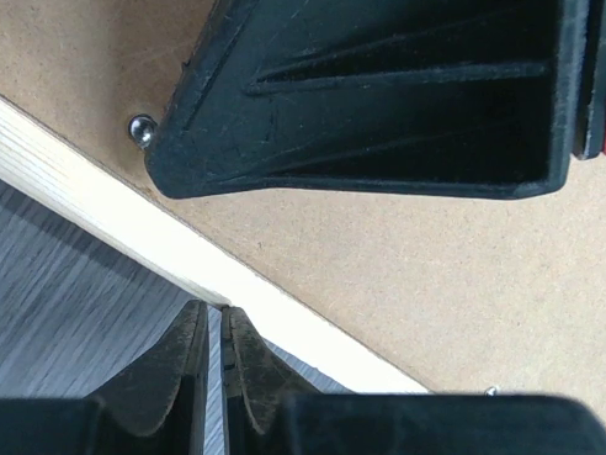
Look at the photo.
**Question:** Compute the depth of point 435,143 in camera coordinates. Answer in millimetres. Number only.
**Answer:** 105

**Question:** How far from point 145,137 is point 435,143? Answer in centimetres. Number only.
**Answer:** 6.8

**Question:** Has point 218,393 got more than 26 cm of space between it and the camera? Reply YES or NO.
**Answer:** NO

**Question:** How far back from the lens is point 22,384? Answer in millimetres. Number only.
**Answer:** 138

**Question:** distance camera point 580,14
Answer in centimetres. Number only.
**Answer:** 7.3

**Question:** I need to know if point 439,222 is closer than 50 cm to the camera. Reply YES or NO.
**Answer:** YES

